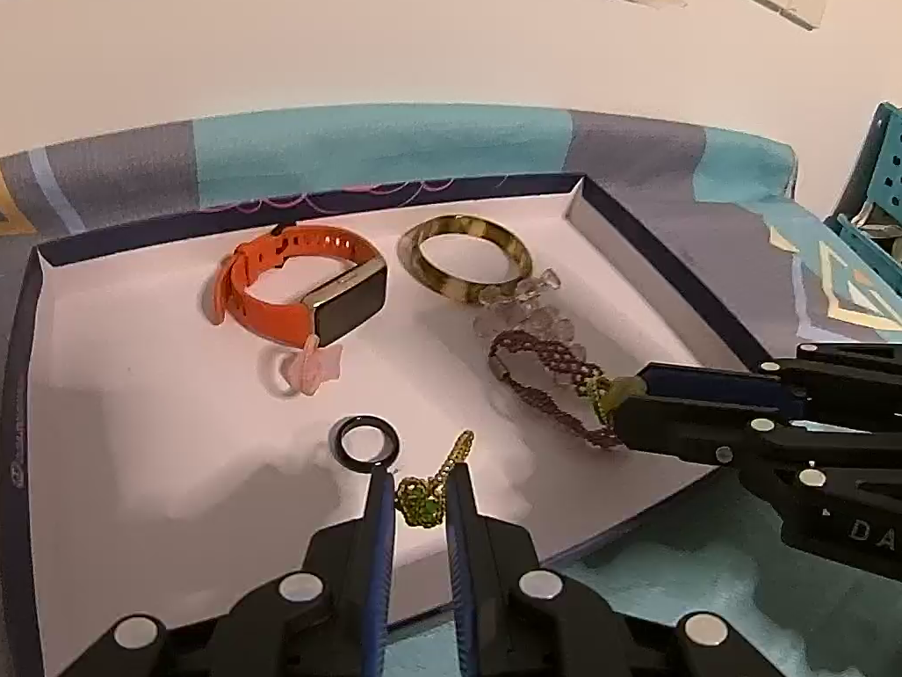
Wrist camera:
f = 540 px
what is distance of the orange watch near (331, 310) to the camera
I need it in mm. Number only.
204
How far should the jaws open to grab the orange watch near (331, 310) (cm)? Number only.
7.1
